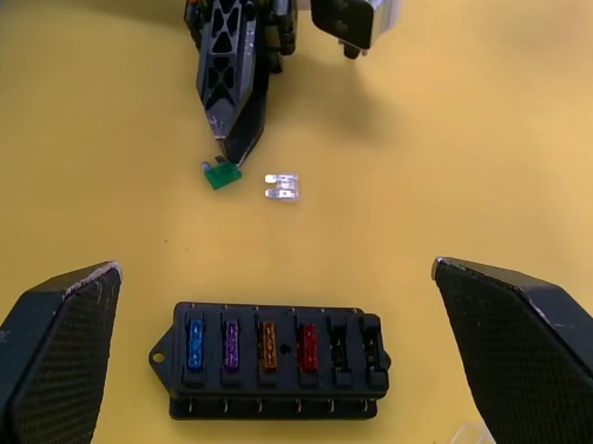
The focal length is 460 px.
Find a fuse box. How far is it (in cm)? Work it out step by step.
Location: (271, 360)
Edge pixels: (150, 360), (389, 360)
Apparent span = 389 - 150 = 239 px
Physical span: about 10.2 cm
Distance from the camera = focal length * physical span / apparent span = 460 * 10.2 / 239 = 19.6 cm
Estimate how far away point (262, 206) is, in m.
0.248
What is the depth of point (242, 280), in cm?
23.1
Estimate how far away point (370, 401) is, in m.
0.201
